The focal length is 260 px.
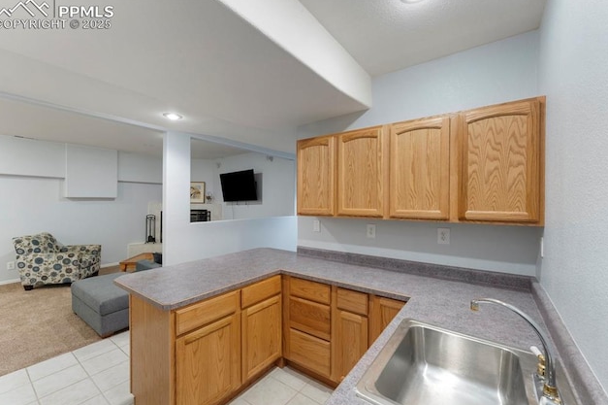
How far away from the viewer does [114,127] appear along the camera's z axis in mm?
3700

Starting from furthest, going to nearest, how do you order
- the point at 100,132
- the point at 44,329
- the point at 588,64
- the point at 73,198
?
1. the point at 73,198
2. the point at 100,132
3. the point at 44,329
4. the point at 588,64

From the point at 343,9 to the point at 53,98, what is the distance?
2.70m

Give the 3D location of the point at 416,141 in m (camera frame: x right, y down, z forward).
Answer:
(0.78, -0.42, 1.79)

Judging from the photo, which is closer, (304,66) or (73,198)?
(304,66)

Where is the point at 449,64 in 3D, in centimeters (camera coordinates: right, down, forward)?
(108, -102, 192)

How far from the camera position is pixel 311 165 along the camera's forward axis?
2.35 m

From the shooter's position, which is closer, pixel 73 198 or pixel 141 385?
pixel 141 385

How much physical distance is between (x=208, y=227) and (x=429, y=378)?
346 centimetres

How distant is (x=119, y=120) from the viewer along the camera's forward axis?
9.71 feet

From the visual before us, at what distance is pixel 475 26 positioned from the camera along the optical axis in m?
1.60

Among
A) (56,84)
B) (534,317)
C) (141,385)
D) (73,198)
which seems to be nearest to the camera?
(534,317)

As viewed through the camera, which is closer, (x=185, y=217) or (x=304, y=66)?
(x=304, y=66)

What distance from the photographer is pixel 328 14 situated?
59.7 inches

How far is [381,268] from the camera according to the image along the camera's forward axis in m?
2.19

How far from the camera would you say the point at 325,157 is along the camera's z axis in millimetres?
2260

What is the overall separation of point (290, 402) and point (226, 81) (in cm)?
231

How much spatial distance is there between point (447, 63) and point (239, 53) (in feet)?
5.03

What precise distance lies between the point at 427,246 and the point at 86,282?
3852 mm

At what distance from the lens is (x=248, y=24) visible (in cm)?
116

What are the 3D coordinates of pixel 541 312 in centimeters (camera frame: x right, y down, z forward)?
(119, 55, 130)

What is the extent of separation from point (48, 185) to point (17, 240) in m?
1.15

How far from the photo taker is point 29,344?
8.43 ft
